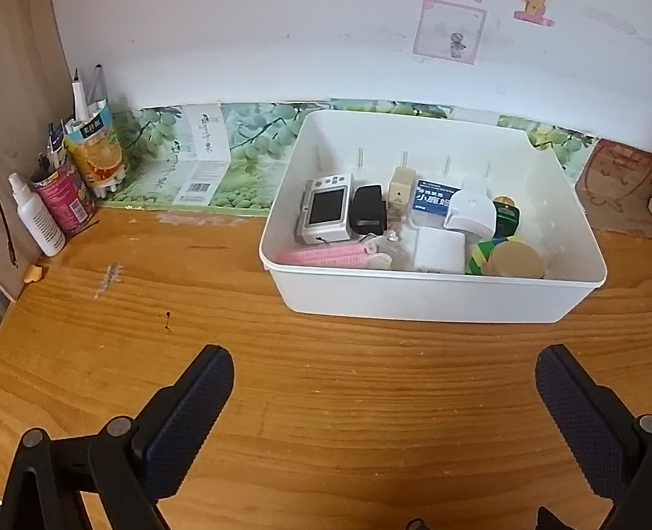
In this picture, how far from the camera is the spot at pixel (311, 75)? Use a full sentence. From the lens, the spot at pixel (311, 75) is about 394 millimeters away.
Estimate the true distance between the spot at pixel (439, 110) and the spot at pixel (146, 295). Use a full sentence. The Euclidean distance from the spot at pixel (439, 110) to the spot at pixel (146, 295) measures 413 millimeters.
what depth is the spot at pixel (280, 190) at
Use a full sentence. The z-distance from the camera to the spot at pixel (280, 190) is 338 millimeters.
